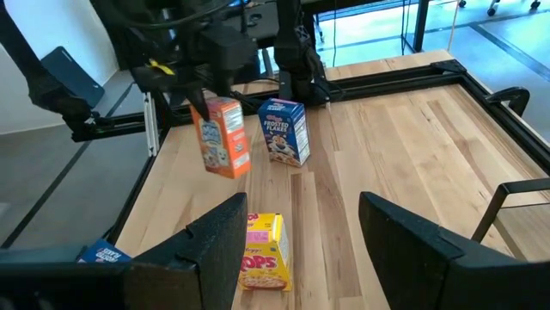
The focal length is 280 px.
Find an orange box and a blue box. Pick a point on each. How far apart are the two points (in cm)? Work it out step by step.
Orange box: pixel (220, 133), depth ~ 43.2 cm
Blue box: pixel (101, 253), depth ~ 32.6 cm
Offset in the image plane ~ 19.1 cm
Depth offset = 43.2 - 32.6 = 10.6 cm
Total distance = sqrt(offset in the image plane**2 + depth offset**2) = sqrt(19.1**2 + 10.6**2) = 21.8 cm
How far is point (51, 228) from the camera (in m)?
1.807
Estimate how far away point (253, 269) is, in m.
0.345
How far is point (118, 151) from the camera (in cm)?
232.4
